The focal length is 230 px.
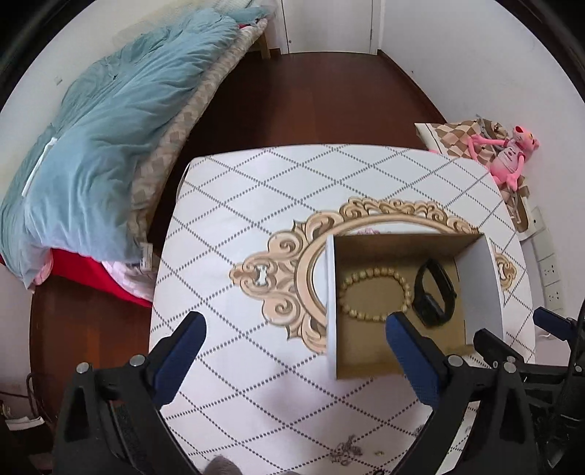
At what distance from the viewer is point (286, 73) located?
132.8cm

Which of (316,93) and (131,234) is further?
(316,93)

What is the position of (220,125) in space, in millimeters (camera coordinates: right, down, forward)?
(-422, -697, 1086)

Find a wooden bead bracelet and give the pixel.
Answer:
[374,298]

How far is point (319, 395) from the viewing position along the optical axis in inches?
7.79

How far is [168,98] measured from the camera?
0.36 m

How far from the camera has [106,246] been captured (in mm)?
257

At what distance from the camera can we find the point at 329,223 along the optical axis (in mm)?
276

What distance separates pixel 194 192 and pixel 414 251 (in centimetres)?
31.4

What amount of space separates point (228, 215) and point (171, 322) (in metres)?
0.16

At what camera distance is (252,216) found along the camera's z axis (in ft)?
0.95

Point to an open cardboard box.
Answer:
[486, 285]

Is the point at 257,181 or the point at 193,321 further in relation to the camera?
the point at 257,181

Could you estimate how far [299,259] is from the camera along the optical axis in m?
0.26

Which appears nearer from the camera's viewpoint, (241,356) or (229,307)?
(241,356)

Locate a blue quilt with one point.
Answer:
(102,145)

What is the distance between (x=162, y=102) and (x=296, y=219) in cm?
41.6

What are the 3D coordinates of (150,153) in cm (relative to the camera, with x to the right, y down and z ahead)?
(-30.1, -19.8, 36.8)

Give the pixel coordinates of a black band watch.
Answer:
(434,292)

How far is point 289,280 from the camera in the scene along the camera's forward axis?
251 millimetres

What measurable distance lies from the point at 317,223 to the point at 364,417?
237 millimetres
